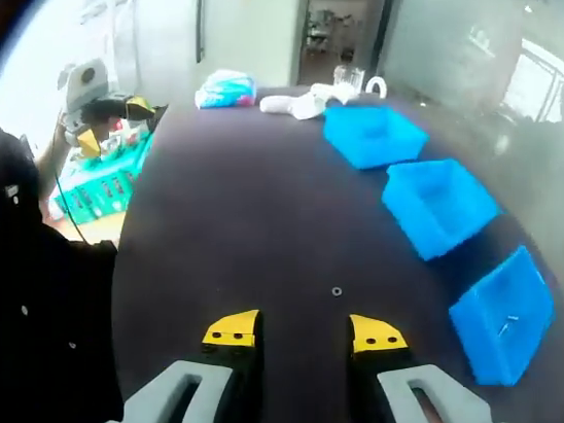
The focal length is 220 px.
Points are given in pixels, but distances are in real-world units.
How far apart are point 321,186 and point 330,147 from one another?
105 mm

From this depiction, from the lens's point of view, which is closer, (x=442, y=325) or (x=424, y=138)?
(x=442, y=325)

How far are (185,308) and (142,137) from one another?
1.45 m

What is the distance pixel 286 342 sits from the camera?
0.16m

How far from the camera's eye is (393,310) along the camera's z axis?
17.2 centimetres

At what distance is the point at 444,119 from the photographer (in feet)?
1.59

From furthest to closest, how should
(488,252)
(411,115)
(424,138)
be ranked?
1. (411,115)
2. (424,138)
3. (488,252)

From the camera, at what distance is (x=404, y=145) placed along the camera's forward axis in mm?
301

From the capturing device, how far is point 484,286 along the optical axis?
13.1cm

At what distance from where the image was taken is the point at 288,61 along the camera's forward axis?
4.404 ft

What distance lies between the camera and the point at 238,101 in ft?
1.44

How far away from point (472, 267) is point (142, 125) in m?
1.72

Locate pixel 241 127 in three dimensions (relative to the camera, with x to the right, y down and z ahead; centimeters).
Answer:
(-8.0, -15.8, 38.7)

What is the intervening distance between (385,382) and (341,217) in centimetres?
21.0

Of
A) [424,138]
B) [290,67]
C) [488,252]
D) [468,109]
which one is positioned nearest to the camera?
[488,252]

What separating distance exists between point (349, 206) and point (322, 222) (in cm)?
4.6

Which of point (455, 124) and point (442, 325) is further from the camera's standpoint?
point (455, 124)

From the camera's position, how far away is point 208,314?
6.73 inches

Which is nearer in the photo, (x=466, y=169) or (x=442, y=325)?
(x=442, y=325)

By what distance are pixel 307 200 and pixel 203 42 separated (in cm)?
159.2

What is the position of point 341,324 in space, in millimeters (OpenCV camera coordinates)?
(49, 99, 167)

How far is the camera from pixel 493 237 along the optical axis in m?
0.23

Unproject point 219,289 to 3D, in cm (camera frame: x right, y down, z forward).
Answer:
(-5.9, 7.1, 18.8)
